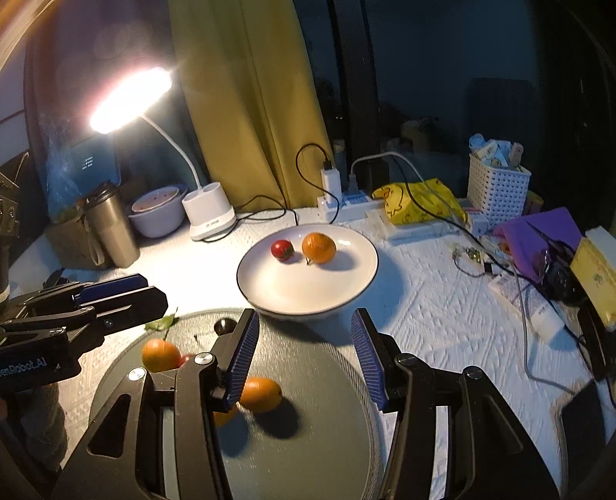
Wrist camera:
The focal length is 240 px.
Looking at the white plate at <347, 280> and the steel mug at <112, 230>, what sits nearer the lens is the white plate.
Looking at the white basket at <496, 188> and the dark grey round tray at <308, 442>, what sits nearer the lens is the dark grey round tray.
Looking at the oval orange at <259, 394> and the red tomato at <282, 250>, what sits nearer the lens is the oval orange.
Looking at the lit desk lamp at <209, 215> and the yellow packet at <419, 200>, what sits nearer the lens is the yellow packet.
Straight-line distance, the white basket at <496, 188> to the red tomato at <282, 250>: 35.5 centimeters.
The span of the white plate at <347, 280> from edge to edge is 17.5 centimeters.
